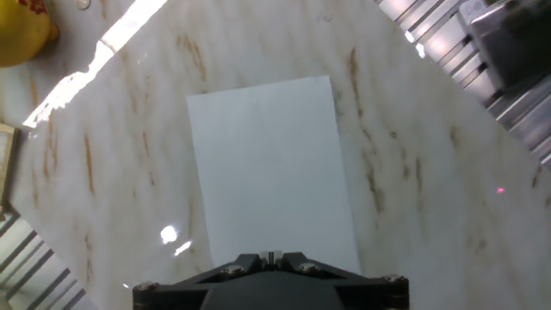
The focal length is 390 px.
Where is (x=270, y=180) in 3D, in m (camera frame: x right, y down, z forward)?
(-0.010, 0.038, 0.506)

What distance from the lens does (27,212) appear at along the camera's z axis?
0.54 metres

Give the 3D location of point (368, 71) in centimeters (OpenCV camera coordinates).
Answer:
(11.4, -10.0, 49.2)

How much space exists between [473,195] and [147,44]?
459 millimetres

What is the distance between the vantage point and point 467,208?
1.600ft

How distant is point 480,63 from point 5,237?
2.204 feet

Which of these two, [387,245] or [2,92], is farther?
[2,92]

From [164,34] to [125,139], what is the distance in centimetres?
14.8

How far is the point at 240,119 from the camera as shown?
50.7 centimetres

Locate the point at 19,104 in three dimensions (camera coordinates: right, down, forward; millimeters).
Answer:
(-353, -64, 533)

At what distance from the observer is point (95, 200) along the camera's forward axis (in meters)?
0.53

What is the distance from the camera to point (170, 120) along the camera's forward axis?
1.692ft

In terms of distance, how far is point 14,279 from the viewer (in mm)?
544

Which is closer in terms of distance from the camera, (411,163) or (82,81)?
(411,163)

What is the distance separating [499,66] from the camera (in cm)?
47.0

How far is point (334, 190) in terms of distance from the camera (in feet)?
1.64

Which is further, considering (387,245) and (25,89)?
(25,89)

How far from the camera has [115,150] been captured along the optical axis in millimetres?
523

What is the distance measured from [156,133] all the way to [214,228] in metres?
0.15

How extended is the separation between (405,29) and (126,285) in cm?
49.5

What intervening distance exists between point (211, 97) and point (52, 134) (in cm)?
22.5
